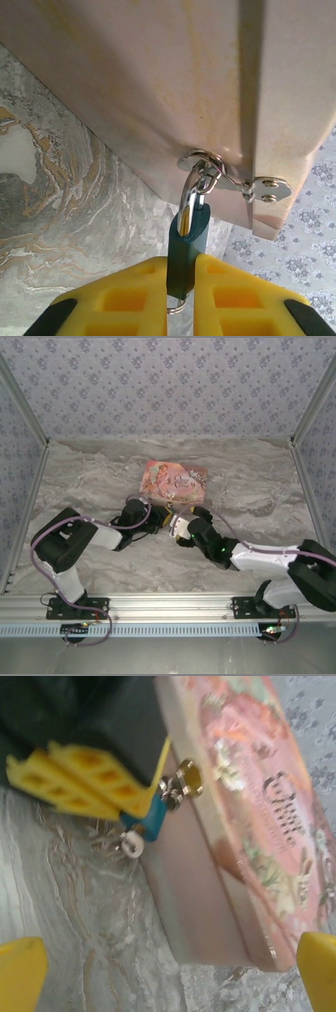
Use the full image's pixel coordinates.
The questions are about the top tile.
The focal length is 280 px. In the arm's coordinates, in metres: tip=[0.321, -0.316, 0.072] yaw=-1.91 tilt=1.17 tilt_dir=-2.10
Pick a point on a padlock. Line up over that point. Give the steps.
Padlock: pixel (185, 247)
Where the gripper would land: (53, 222)
Gap right in the picture ≈ -0.002 m
Gap up in the picture ≈ 0.017 m (as if seen from straight overhead; perspective puts the point's pixel below the landing spot)
Picture right, in the arm's axes = (cos(yaw), sin(yaw)) = (cos(-1.91), sin(-1.91)) = (-0.333, -0.943)
Picture up, in the arm's axes = (-sin(yaw), cos(yaw)) = (0.943, -0.333)
Move = gap right × picture right + gap up × picture up = -0.002 × (-0.333, -0.943) + 0.017 × (0.943, -0.333) = (0.017, -0.004) m
Target = tip + move = (0.321, -0.316) + (0.017, -0.004) = (0.338, -0.320) m
Distance to move = √(0.017² + (-0.004)²) = 0.017 m
Lined up already (within 0.02 m)? 0.017 < 0.02, so yes
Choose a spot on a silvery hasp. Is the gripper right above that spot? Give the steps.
Silvery hasp: pixel (256, 187)
Where the gripper would land: (53, 222)
Gap right in the picture ≈ 0.020 m
Gap up in the picture ≈ 0.028 m
Picture right, in the arm's axes = (cos(yaw), sin(yaw)) = (cos(-1.91), sin(-1.91)) = (-0.333, -0.943)
Picture up, in the arm's axes = (-sin(yaw), cos(yaw)) = (0.943, -0.333)
Move = gap right × picture right + gap up × picture up = 0.020 × (-0.333, -0.943) + 0.028 × (0.943, -0.333) = (0.020, -0.028) m
Target = tip + move = (0.321, -0.316) + (0.020, -0.028) = (0.341, -0.344) m
Distance to move = √(0.020² + (-0.028)²) = 0.034 m
Lined up (within 0.02 m)? 0.034 ≥ 0.02, so no
